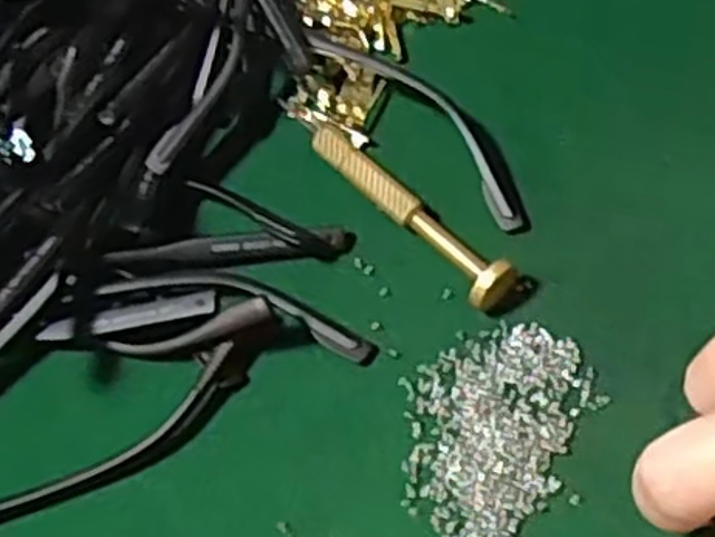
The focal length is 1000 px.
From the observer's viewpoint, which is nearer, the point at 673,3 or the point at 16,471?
the point at 16,471

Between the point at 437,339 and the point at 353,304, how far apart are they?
0.085ft

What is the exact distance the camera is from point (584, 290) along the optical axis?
10.87 inches

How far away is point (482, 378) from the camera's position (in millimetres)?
264

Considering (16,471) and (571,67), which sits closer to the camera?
(16,471)

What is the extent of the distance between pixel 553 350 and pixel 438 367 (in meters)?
0.031

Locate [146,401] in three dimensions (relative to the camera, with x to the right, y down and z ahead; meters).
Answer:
(-0.056, 0.035, 0.269)

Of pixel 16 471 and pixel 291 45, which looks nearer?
pixel 16 471

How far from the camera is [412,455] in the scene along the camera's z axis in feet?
0.841

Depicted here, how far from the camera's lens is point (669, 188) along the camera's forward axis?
0.291m

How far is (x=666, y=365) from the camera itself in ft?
0.859

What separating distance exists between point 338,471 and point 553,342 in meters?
0.066

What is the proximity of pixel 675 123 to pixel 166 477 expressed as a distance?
0.182m

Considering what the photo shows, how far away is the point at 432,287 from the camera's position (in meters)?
0.278

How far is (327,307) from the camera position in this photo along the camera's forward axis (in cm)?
27.9

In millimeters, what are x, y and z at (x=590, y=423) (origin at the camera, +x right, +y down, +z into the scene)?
(60, 40, 256)

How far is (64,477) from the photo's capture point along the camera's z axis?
0.857ft

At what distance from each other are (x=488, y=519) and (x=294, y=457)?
0.169 feet

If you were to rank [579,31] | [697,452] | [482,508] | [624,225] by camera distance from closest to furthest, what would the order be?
[697,452]
[482,508]
[624,225]
[579,31]

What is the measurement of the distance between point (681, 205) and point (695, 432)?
10.2 cm

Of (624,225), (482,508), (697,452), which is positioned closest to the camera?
(697,452)

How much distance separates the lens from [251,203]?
29.3 centimetres

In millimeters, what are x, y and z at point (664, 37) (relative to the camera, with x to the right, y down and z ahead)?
(101, -76, 319)
